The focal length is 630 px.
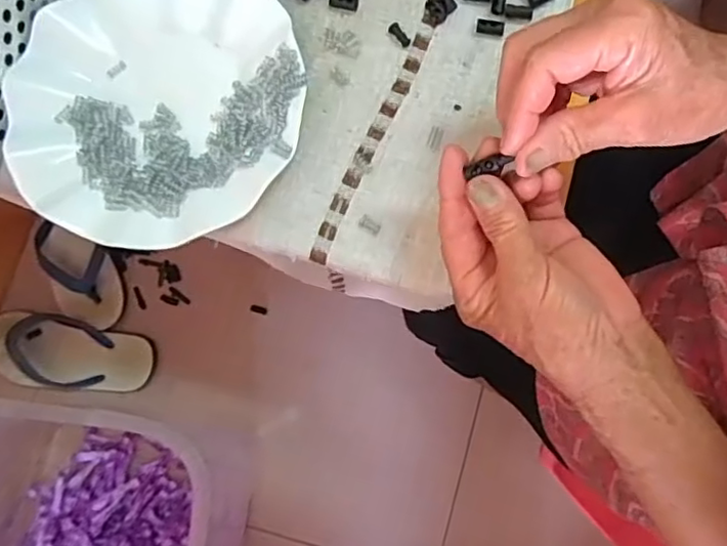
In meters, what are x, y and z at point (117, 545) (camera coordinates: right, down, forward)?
(-0.301, 0.336, 0.858)

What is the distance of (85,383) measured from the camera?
906 millimetres

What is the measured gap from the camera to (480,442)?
0.869m

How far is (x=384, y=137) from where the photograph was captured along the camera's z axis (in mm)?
402

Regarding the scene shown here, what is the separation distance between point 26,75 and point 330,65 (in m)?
0.191

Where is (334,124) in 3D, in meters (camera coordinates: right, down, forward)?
(-0.018, -0.097, 0.407)

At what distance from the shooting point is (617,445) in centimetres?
31.0

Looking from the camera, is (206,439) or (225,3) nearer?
(225,3)

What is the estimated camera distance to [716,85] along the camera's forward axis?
263 millimetres

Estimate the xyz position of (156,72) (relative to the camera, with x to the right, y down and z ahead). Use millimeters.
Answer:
(-134, -132, 423)

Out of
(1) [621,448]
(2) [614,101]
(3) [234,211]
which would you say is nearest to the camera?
(2) [614,101]

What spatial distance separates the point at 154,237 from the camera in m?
0.397

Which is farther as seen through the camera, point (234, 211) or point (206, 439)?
point (206, 439)

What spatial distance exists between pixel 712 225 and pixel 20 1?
44.8cm

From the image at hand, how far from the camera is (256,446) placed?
89.0cm

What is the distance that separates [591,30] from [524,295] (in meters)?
0.125

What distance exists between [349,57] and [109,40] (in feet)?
0.515

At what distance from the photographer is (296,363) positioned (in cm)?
90.8

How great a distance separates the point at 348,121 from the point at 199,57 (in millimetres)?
108

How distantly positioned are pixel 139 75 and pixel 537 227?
10.87 inches

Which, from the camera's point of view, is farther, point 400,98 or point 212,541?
point 212,541

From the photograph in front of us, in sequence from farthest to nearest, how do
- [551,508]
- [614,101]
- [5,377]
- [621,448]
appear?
1. [5,377]
2. [551,508]
3. [621,448]
4. [614,101]

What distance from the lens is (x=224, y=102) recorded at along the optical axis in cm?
41.1
